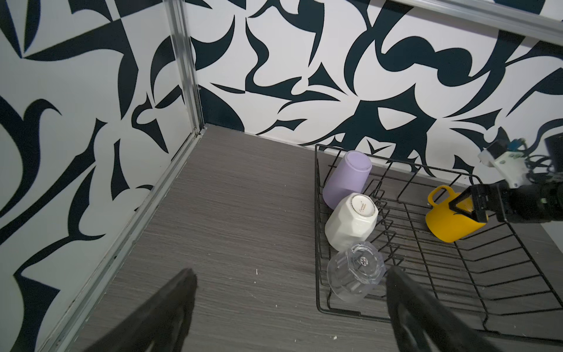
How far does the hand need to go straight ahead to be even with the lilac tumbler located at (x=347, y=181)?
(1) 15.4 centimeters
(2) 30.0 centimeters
(2) 30.0 centimeters
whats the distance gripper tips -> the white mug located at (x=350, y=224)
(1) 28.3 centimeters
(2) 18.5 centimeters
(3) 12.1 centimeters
(1) 28.3 centimeters
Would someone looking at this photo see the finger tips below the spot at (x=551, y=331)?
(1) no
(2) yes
(1) no
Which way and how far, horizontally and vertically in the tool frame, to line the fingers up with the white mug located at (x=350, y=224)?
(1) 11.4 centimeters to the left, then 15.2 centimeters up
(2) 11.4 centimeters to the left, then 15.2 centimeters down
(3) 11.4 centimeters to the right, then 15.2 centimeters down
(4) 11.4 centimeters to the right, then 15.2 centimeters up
(3) 11.4 centimeters to the right, then 15.2 centimeters down
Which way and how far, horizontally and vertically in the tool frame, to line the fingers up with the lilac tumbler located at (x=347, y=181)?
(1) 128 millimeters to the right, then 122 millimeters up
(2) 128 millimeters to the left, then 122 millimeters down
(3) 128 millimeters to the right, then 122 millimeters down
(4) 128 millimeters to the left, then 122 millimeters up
(3) 128 millimeters to the right, then 122 millimeters down
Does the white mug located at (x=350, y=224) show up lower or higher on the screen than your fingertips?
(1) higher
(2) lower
(1) higher
